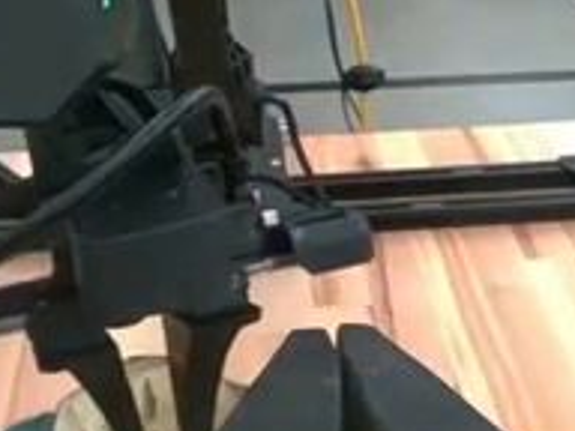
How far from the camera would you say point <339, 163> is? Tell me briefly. Maybe 96.5 cm.
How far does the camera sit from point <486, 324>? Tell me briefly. Around 76.1 cm.
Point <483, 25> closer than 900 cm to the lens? yes
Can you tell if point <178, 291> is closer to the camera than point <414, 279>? yes
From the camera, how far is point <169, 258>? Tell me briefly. I'd say 31.7 cm.
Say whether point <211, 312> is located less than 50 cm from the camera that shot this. yes
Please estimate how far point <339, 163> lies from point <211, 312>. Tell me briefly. That's roughly 62.9 cm.
